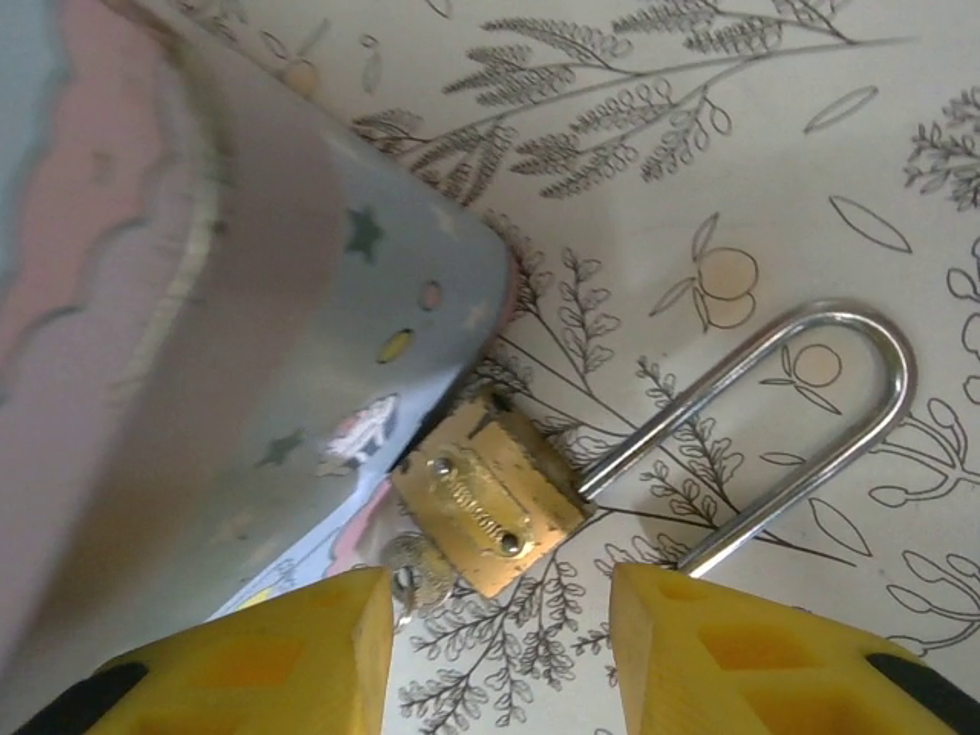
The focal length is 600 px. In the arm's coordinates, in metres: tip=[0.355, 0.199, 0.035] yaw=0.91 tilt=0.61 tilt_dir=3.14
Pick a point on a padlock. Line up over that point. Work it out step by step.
Padlock: pixel (487, 510)
Going straight down, the gripper lands at: (526, 574)
Error right in the image: about -0.006 m
Error up in the image: about 0.011 m
Image right, in the arm's axes = (cos(yaw), sin(yaw)) = (cos(0.91), sin(0.91)) = (0.614, 0.790)
Image up, in the arm's axes = (-sin(yaw), cos(yaw)) = (-0.790, 0.614)
Move = error right * image right + error up * image up = -0.006 * (0.614, 0.790) + 0.011 * (-0.790, 0.614) = (-0.012, 0.002) m
New position = tip + move = (0.355, 0.199) + (-0.012, 0.002) = (0.343, 0.201) m
Length of the move = sqrt((-0.012)^2 + 0.002^2) = 0.012 m
Already lined up (within 0.02 m)? 0.012 < 0.02, so yes
